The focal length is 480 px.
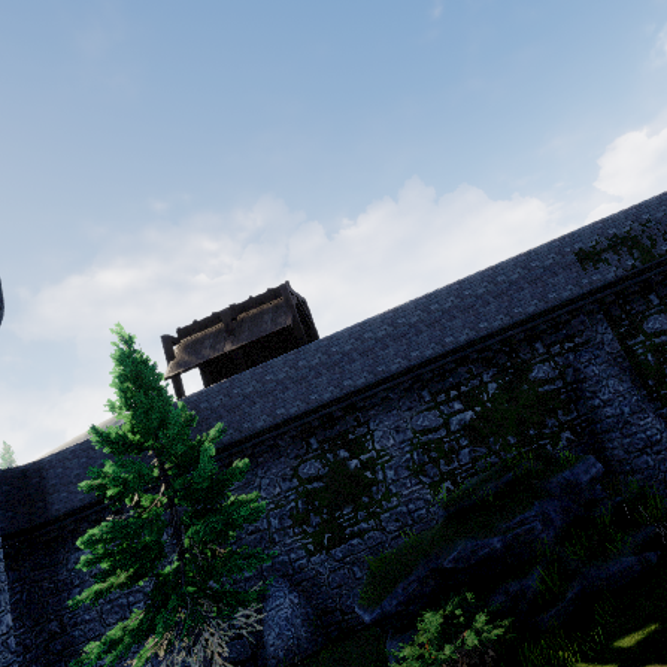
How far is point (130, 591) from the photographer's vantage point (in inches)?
837

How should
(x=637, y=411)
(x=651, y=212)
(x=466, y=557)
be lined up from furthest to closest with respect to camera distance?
(x=651, y=212)
(x=637, y=411)
(x=466, y=557)

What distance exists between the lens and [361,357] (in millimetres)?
19915

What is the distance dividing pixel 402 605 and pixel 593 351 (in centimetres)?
1147

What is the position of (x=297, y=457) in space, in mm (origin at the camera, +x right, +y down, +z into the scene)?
(-1314, 4976, 20434)

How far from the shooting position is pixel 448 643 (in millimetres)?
10971

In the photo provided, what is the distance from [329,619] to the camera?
19112 mm

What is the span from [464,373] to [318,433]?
646 cm

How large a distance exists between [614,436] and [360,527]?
10123 millimetres

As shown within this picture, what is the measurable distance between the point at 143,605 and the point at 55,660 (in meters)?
3.84

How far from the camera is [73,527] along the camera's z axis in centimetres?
2199

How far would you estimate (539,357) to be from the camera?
1857cm

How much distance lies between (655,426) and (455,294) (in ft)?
28.3

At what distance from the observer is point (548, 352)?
728 inches

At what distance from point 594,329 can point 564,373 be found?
7.26 ft

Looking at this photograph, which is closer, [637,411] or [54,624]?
[637,411]

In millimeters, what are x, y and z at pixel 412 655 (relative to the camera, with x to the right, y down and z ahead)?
(1788, 6882, 10855)

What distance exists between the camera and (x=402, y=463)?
63.4 ft

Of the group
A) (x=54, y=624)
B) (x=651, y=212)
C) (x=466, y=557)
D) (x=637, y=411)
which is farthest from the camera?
(x=54, y=624)

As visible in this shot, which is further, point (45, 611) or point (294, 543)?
point (45, 611)

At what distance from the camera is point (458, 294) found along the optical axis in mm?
19302

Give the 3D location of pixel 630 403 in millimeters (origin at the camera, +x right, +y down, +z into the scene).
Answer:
(10804, 2548, 16438)

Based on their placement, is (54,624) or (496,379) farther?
(54,624)
